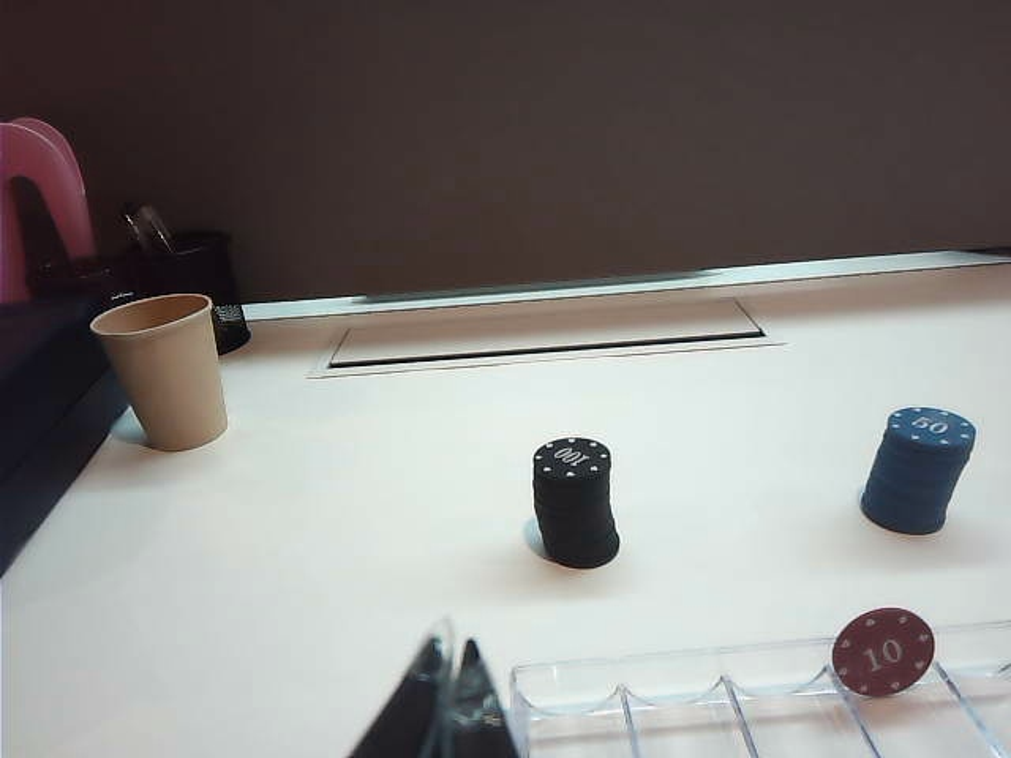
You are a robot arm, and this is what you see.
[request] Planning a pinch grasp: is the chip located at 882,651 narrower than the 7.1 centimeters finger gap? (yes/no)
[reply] yes
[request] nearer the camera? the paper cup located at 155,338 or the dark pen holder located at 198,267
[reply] the paper cup
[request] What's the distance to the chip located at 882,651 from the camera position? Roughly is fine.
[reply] 26 centimeters
